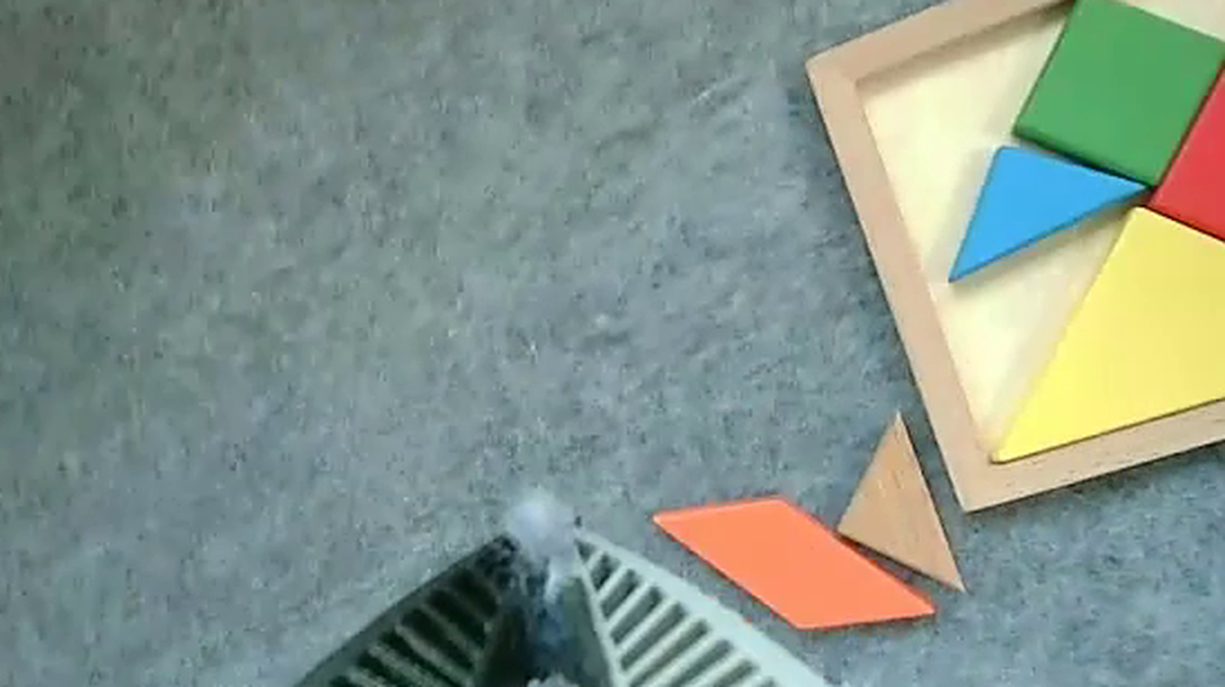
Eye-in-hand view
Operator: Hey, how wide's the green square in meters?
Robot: Roughly 0.034 m
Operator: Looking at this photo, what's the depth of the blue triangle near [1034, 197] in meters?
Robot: Roughly 0.240 m
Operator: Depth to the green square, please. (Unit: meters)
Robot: Roughly 0.233 m
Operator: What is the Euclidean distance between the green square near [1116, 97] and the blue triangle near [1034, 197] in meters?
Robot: Roughly 0.028 m
